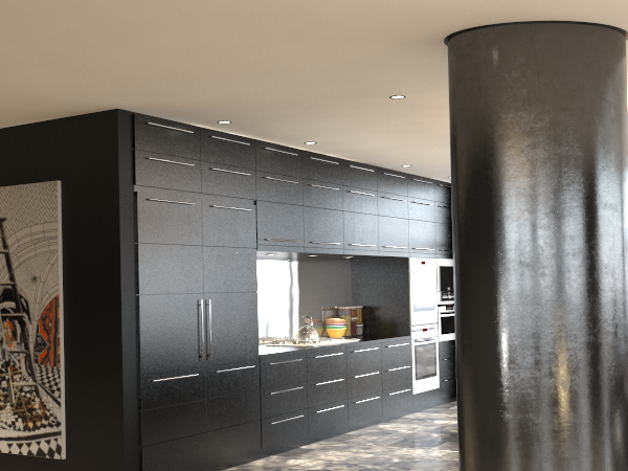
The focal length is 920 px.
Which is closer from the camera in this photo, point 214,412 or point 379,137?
point 214,412

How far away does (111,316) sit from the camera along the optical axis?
590cm

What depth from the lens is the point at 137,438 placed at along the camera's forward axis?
592 cm

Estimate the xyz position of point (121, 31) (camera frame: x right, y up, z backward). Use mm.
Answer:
(-881, 932, -4228)

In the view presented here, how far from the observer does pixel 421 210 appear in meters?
10.0

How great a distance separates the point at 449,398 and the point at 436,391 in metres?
0.40

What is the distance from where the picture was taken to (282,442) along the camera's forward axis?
24.3 feet

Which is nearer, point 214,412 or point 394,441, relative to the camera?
point 214,412

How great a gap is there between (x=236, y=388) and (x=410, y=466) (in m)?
1.41

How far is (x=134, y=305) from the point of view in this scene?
5.97 metres

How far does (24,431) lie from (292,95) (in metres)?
2.93

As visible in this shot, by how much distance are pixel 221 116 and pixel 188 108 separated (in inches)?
14.6

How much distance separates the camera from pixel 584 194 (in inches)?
170

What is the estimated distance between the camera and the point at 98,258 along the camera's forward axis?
5.97 meters

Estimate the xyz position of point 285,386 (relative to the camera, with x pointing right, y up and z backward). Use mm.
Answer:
(-235, -1232, -7482)

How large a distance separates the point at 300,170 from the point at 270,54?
10.4 feet

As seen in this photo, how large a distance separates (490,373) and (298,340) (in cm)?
411

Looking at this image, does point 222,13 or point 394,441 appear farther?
point 394,441

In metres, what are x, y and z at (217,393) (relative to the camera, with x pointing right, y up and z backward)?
(-0.71, -1.15, -6.67)

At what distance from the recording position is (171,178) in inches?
250

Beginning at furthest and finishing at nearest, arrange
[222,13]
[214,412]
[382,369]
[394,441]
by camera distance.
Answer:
[382,369], [394,441], [214,412], [222,13]

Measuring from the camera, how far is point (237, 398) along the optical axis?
6888 mm

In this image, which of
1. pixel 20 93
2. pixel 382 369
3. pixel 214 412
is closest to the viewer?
pixel 20 93
